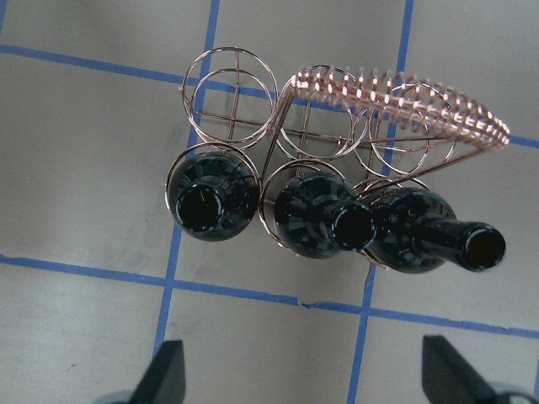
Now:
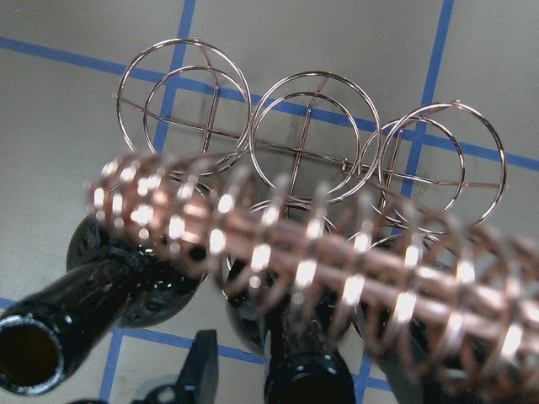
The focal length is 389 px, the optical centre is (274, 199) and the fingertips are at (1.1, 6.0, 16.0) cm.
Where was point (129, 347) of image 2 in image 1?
[178, 297]
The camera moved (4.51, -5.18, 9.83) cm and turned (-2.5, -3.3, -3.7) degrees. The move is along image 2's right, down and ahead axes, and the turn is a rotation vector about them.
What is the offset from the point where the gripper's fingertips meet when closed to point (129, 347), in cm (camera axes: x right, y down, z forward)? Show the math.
Match in image 1: (178, 297)
Lens distortion: small
Corrected for the turn = (178, 297) rotated by (2.5, 3.3, 3.7) degrees = (197, 273)
Disparity in y = 273 - 347 = -74 px
Pixels from centre = 273 - 199 = 74 px
Depth = (focal length * move down - pixels from centre * move ahead) / disparity = (389 * (-5.18) - 74 * 9.83) / (-74) = (-2015.02 - 727.42) / (-74) = -2742.44 / (-74) = 37.1 cm
Right of the camera = (x - centre x) * depth / focal length = (129 - 274) * 37.1 / 389 = -13.8 cm
Down from the camera = (y - centre y) * depth / focal length = (347 - 199) * 37.1 / 389 = 14.1 cm
Offset = (right, down, depth) - fingertips = (-13.8, 14.1, 37.1) - (1.1, 6.0, 16.0) = (-14.9, 8.1, 21.1) cm
Would closing now pinch that exact spot? no
